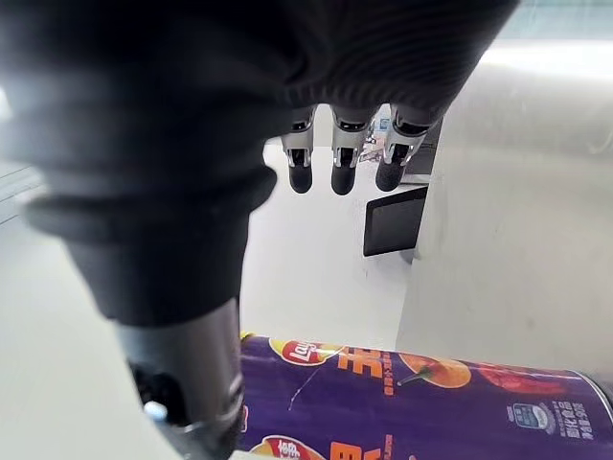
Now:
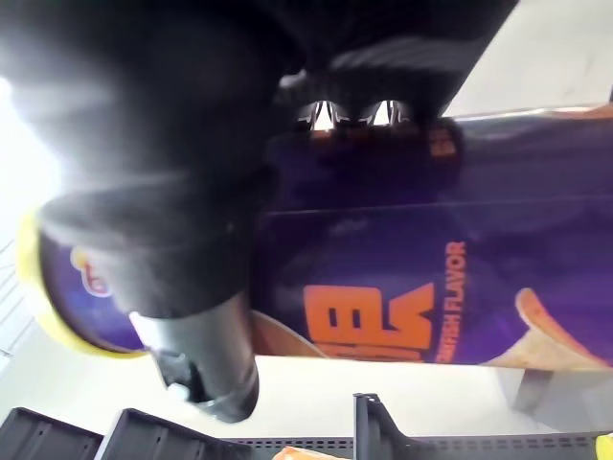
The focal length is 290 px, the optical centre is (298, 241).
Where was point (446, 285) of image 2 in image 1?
moved
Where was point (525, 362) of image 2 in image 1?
out of view
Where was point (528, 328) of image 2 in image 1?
out of view
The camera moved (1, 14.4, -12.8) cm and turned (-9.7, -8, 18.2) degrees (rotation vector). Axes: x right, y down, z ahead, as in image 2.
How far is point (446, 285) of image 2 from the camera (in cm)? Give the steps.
Same point in image 1: it moved, so can't triangulate
Estimated depth ≈ 7.6 cm
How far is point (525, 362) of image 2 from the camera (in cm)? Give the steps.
Same point in image 1: out of view, so can't triangulate
Estimated depth ≈ 8.2 cm
